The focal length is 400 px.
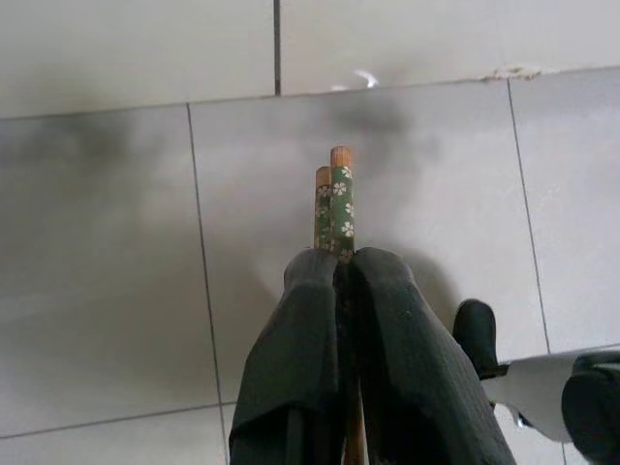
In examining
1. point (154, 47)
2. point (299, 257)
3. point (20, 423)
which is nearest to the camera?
point (299, 257)

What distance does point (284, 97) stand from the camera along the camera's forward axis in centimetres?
68.7

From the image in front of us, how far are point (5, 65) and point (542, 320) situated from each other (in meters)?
0.891

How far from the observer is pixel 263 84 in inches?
23.12

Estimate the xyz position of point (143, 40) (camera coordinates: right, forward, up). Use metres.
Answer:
(-0.188, 0.431, 0.216)

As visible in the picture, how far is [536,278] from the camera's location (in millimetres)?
712

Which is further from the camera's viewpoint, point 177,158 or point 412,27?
point 177,158

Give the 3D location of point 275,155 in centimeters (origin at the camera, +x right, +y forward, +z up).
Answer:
(-6.6, 68.2, 13.6)

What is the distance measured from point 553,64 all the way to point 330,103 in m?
0.370

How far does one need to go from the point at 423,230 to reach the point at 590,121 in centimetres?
38.8

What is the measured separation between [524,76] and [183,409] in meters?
0.810

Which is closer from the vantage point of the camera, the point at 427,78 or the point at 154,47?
the point at 154,47

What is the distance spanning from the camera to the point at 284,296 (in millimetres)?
75

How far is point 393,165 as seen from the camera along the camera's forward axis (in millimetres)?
701

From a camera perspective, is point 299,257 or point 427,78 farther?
point 427,78

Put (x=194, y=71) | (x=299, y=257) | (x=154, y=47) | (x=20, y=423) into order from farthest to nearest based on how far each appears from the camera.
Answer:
(x=20, y=423) > (x=194, y=71) > (x=154, y=47) > (x=299, y=257)

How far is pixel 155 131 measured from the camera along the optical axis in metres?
0.667

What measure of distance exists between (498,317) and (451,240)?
0.161 meters

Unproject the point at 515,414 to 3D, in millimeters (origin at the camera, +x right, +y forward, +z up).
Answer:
(267, 511, -237)

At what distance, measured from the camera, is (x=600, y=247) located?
725mm

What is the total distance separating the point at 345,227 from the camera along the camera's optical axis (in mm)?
113

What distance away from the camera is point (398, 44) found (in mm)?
507

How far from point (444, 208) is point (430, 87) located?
0.733 feet
